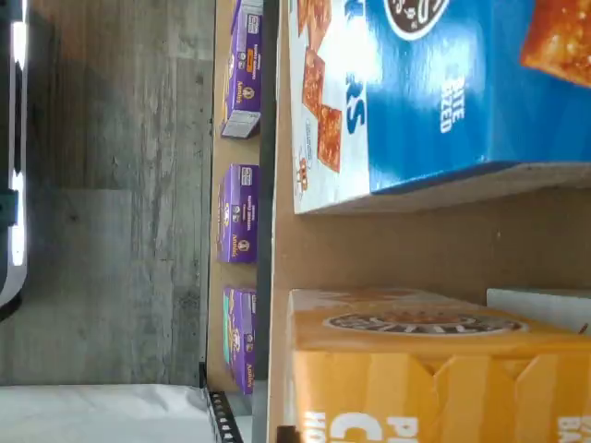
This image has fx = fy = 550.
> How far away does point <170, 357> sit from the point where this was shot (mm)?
approximately 1018 millimetres
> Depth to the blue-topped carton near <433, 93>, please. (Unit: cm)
approximately 15.2 centimetres
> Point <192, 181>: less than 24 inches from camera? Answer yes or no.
no
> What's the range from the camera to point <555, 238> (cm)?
approximately 36.3 centimetres
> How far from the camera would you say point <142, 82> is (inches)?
approximately 40.3 inches
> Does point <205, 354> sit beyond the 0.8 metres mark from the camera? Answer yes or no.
yes
